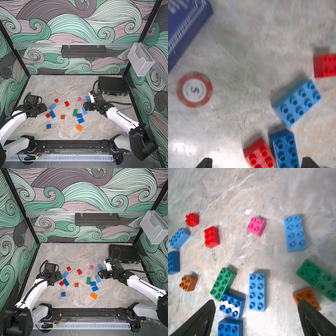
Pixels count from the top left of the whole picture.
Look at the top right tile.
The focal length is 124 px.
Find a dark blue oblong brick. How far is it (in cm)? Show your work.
Pixel: (287, 157)
Opposite edges: (275, 159), (297, 155)
Apparent size = √((297 - 275)² + (159 - 155)²) = 22 px
Physical size ≈ 3.1 cm
Depth = focal length × physical size / apparent size = 124 × 3.1 / 22 = 17.5 cm
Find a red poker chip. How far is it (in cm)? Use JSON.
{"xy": [194, 89], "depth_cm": 15.2}
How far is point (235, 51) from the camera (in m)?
0.165
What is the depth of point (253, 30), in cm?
16.9
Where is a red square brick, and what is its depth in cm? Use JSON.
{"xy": [259, 157], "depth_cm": 15.7}
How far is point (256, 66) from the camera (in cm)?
17.2
